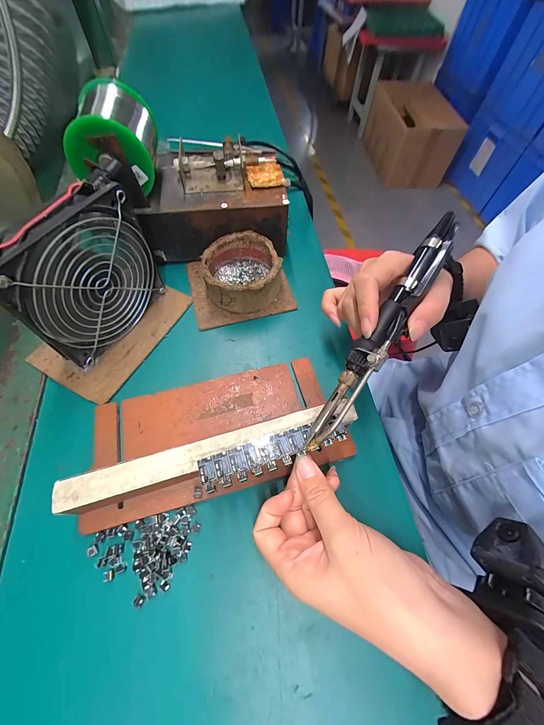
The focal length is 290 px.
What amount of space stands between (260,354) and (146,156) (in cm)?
20.3

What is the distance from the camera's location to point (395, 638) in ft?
0.45

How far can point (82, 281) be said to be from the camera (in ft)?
0.74

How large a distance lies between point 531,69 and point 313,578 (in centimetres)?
218.8

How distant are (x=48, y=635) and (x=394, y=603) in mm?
222

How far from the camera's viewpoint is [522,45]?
4.288 feet

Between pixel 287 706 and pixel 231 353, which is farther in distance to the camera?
pixel 231 353

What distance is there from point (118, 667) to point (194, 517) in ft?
0.30

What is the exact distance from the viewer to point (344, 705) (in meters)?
0.17

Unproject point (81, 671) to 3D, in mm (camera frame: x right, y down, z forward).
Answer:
(-120, 194, 180)

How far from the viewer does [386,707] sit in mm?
172

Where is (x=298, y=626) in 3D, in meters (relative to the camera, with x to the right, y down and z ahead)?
(0.018, 0.176, 0.191)

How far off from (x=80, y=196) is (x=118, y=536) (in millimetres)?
254

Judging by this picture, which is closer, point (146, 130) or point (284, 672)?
point (284, 672)

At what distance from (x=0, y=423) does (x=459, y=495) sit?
0.40 meters

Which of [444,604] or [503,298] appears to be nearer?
[444,604]

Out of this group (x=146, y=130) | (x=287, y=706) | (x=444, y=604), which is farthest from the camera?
(x=146, y=130)

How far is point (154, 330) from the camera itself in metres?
0.30

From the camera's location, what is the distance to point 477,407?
22.2 centimetres

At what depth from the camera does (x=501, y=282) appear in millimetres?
231

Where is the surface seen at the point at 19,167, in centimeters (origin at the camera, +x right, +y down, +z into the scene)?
(-22.9, -17.7, 25.9)

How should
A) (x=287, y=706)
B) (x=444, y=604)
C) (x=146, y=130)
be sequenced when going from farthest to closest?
1. (x=146, y=130)
2. (x=287, y=706)
3. (x=444, y=604)

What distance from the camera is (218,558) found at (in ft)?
0.68
